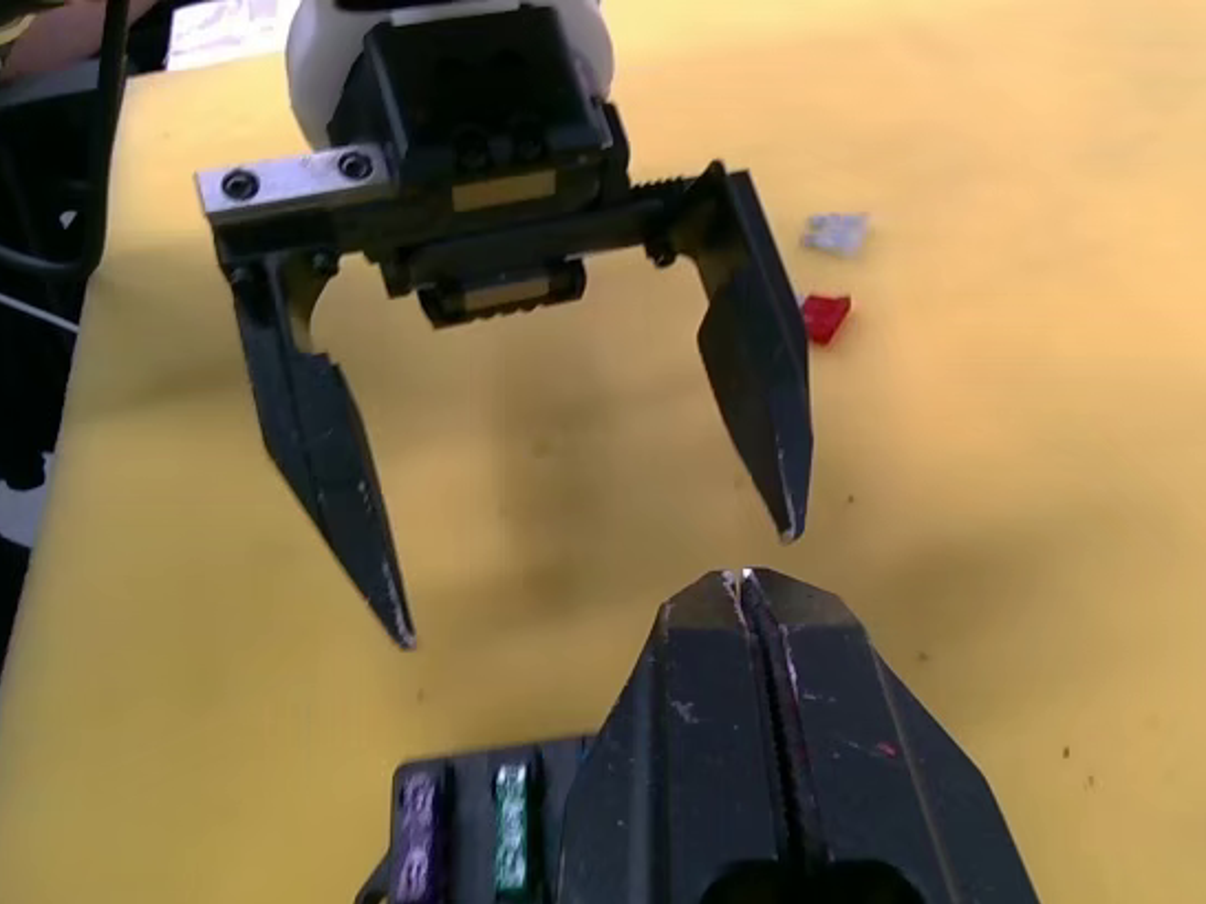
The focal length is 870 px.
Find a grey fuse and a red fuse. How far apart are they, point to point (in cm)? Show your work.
Grey fuse: at (838, 232), depth ≈ 27.2 cm
Red fuse: at (825, 318), depth ≈ 24.2 cm
Difference across the image ≈ 3.5 cm
Depth difference = 27.2 − 24.2 = 3.0 cm
Total distance = √(difference across the image² + depth difference²) = √(3.5² + 3.0²) = 4.6 cm
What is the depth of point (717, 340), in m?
0.18
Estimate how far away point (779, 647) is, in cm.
7.6
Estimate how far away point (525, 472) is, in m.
0.22
